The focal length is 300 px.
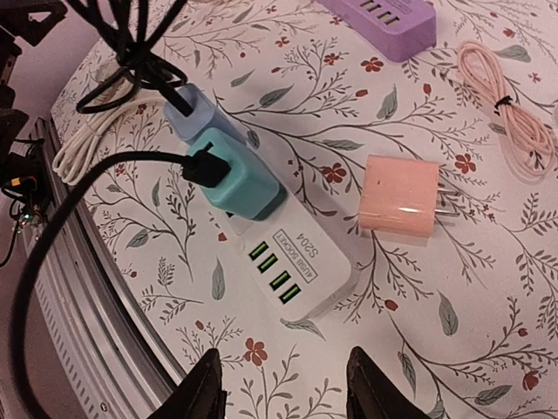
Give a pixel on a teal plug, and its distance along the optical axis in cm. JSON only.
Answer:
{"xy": [240, 179], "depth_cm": 13.7}

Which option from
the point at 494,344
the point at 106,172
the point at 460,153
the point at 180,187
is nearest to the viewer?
the point at 494,344

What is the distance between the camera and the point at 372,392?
0.064m

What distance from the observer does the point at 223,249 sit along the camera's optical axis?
0.214 m

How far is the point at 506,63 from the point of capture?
163mm

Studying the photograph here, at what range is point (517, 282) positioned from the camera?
13.2cm

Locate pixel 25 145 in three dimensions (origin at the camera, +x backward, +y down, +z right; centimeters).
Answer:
(-48.4, -13.9, -56.7)

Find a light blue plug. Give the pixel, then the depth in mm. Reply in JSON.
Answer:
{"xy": [201, 118], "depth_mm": 158}

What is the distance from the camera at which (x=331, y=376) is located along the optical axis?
0.161 metres

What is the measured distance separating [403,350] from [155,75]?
8.00 inches

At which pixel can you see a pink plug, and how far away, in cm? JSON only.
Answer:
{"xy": [401, 196], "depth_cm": 15.0}

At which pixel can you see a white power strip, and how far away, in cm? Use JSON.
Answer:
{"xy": [292, 263], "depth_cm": 16.0}

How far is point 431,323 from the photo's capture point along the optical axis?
0.486 ft

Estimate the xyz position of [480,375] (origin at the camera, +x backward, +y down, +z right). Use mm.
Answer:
(-126, 98, 117)

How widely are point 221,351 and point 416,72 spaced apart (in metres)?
0.250

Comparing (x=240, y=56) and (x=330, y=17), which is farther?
(x=240, y=56)

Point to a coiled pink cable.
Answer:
(506, 97)

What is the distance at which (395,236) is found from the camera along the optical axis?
170mm

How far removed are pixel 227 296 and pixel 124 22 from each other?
7.06 inches

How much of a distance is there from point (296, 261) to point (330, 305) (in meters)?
0.041

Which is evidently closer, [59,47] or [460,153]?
[460,153]

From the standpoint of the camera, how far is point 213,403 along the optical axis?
0.078 metres

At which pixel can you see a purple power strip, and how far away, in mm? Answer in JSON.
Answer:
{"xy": [384, 17], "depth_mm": 182}
